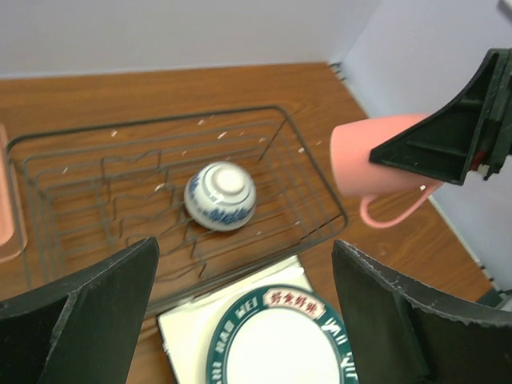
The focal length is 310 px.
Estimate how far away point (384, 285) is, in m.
0.09
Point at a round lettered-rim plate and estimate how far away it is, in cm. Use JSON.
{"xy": [282, 335], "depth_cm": 39.7}
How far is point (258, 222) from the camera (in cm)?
55.2
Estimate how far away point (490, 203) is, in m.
0.69
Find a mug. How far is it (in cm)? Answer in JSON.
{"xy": [363, 179], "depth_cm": 31.3}
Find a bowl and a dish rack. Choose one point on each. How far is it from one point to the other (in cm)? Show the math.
Bowl: at (221, 191), depth ≈ 46.6 cm
Dish rack: at (102, 187), depth ≈ 49.0 cm
Offset in the image plane ≈ 19.2 cm
Depth offset = 49.0 - 46.6 = 2.4 cm
Distance = sqrt(offset in the image plane^2 + depth offset^2) = sqrt(19.2^2 + 2.4^2) = 19.3 cm
